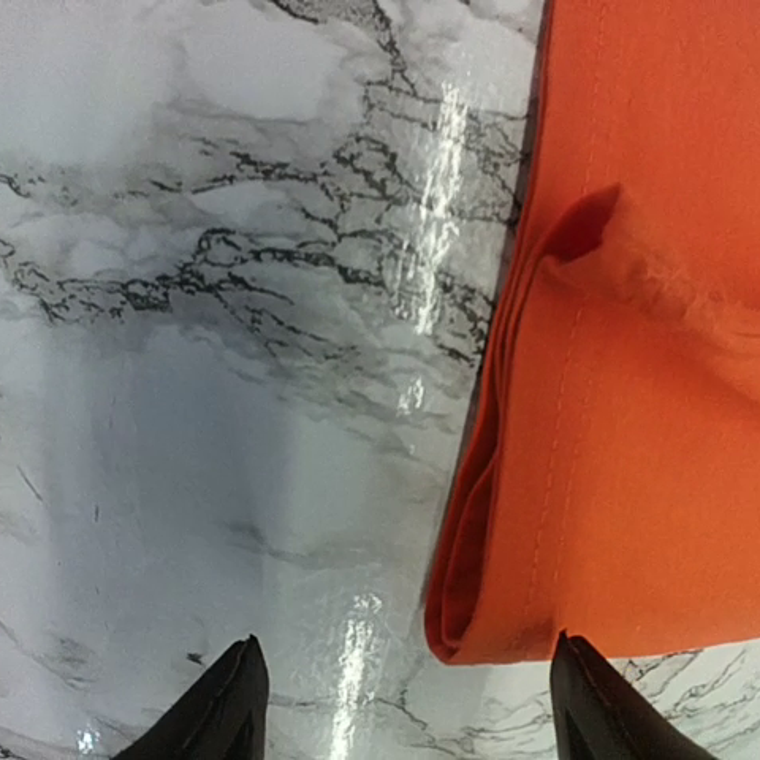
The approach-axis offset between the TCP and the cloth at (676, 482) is 0.03m.
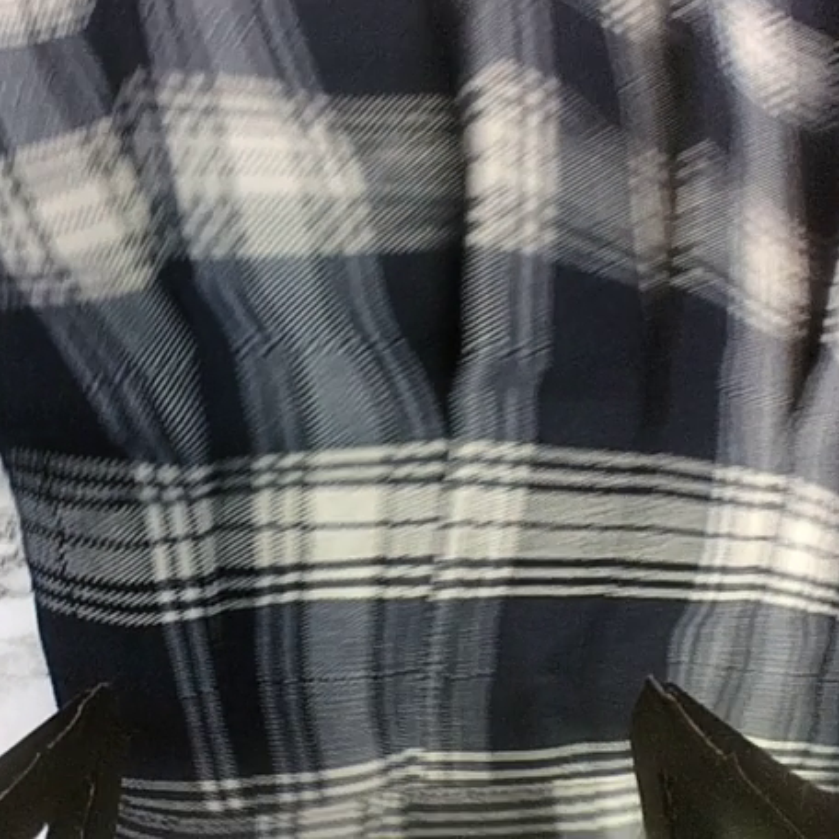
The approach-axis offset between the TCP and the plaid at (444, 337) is 0.06m.
